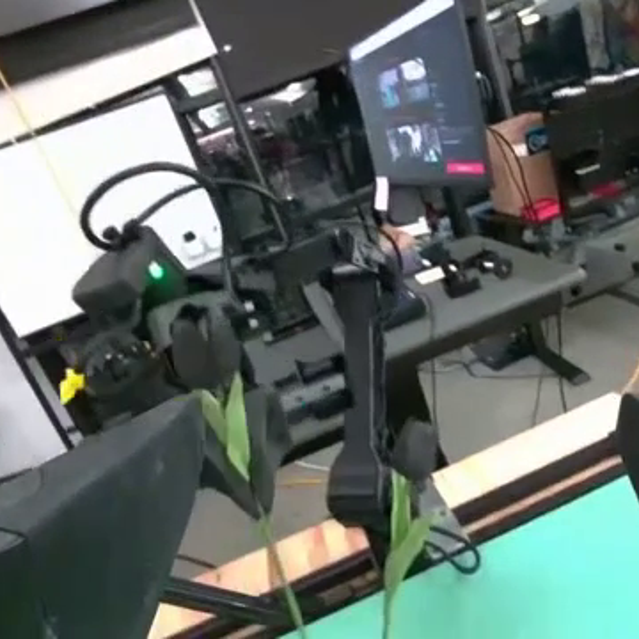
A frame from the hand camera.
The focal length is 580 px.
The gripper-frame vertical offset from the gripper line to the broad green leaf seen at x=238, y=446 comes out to 13.3 centimeters down.
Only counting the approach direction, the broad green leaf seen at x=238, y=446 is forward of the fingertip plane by 19.5 centimeters.
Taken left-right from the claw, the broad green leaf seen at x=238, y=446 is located 8.8 centimeters left.
